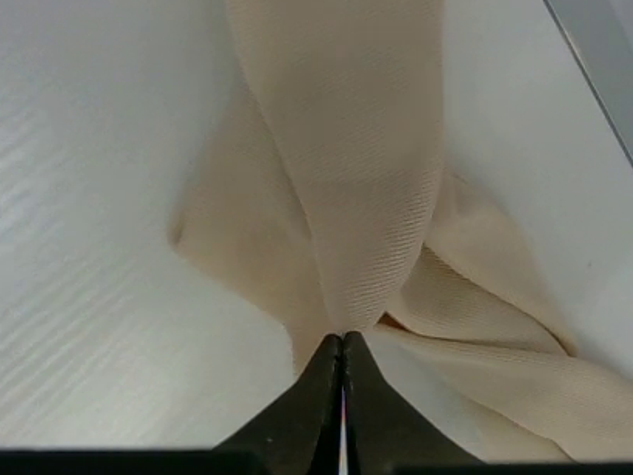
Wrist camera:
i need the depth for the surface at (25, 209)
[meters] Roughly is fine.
0.16 m
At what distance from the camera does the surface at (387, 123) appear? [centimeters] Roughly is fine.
18 cm
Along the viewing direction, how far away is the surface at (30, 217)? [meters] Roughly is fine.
0.16 m
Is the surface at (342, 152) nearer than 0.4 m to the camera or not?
yes
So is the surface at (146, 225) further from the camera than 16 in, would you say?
no
